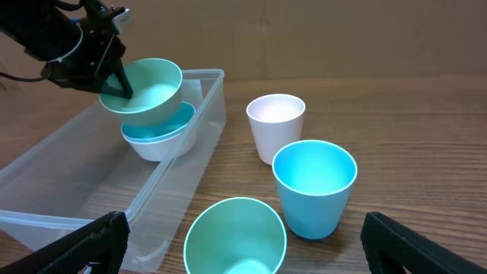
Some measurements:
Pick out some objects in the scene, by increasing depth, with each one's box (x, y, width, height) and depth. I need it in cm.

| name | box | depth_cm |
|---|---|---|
| green cup | [183, 197, 104, 77] | 22.5 |
| blue cup | [272, 140, 86, 100] | 27.4 |
| clear plastic bin | [0, 69, 226, 203] | 35.6 |
| light pink cup | [247, 94, 58, 71] | 36.5 |
| white bowl | [124, 132, 72, 29] | 36.6 |
| blue bowl | [121, 102, 75, 41] | 40.6 |

